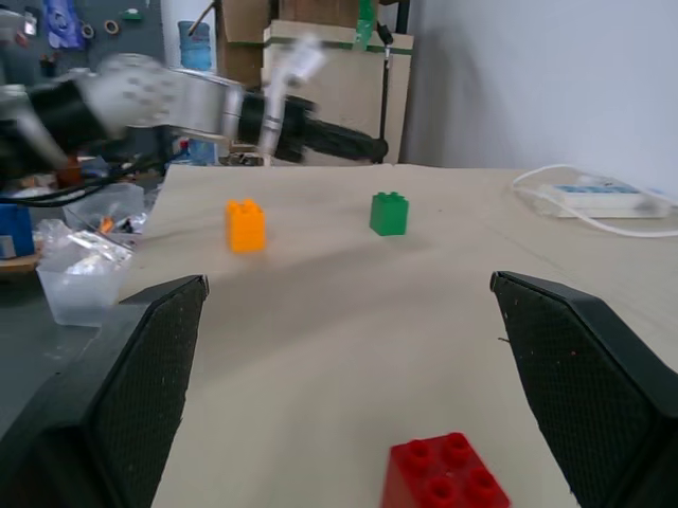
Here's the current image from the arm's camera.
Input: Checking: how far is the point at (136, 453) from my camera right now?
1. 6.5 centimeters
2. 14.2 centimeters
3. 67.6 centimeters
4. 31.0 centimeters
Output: 1
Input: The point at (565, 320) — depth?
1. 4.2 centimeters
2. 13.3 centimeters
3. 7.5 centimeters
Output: 3
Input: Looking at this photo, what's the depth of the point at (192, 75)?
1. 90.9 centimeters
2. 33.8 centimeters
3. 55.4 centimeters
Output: 2
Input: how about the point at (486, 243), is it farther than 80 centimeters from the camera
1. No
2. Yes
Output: 1
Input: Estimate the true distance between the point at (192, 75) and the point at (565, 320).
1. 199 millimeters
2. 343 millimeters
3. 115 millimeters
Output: 2
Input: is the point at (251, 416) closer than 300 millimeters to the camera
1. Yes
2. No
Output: 1
